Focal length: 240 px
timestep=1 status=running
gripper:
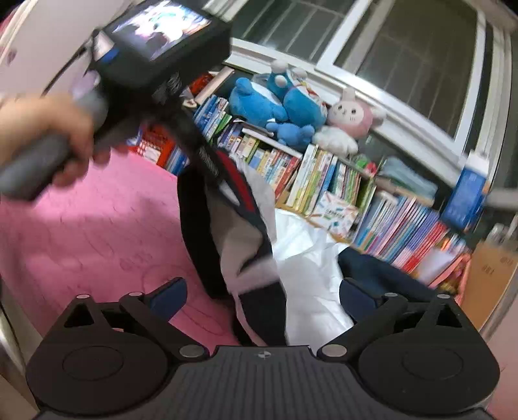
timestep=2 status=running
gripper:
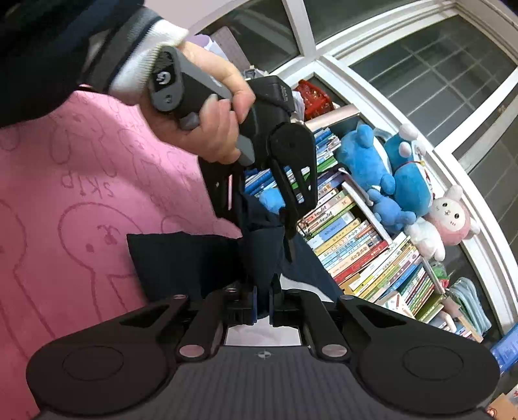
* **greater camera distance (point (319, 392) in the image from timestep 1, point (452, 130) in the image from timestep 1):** point (452, 130) in the image from timestep 1
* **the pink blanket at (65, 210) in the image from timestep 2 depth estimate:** 11.3 centimeters
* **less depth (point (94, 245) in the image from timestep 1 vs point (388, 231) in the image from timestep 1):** point (94, 245) in the image from timestep 1
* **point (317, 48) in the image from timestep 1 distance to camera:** 85.7 centimeters
